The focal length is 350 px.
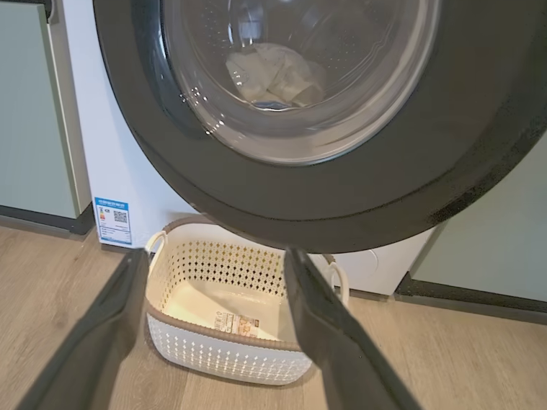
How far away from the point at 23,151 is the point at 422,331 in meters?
0.781

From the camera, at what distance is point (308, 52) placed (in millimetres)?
468

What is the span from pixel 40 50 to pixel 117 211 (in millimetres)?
291

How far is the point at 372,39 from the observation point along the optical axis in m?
0.441

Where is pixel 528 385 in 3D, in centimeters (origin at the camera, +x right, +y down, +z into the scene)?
(42.5, 30.2, 64.1)

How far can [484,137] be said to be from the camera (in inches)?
11.23

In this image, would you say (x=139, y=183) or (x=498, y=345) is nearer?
(x=139, y=183)

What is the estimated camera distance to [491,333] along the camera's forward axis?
0.718 m

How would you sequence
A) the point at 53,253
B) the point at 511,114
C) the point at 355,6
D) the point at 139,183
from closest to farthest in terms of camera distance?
the point at 511,114, the point at 355,6, the point at 139,183, the point at 53,253

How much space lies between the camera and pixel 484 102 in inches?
11.05

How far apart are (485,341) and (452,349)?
80 millimetres

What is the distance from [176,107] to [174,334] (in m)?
0.309

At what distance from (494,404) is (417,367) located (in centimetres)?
12.0

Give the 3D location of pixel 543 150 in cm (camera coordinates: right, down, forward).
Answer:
(35.2, -7.1, 51.2)

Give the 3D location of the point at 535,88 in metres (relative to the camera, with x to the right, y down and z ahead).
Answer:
(0.171, -0.077, 0.255)

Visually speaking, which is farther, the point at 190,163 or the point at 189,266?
the point at 189,266

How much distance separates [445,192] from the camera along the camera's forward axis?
12.41 inches

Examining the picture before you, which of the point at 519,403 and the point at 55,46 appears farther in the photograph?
the point at 519,403

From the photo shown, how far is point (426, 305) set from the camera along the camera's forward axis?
740 millimetres

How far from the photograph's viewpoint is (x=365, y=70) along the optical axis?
46.6 centimetres

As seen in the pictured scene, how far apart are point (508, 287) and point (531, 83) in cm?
53.4

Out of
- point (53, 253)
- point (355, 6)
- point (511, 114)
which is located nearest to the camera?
point (511, 114)

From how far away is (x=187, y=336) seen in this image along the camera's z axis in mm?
452
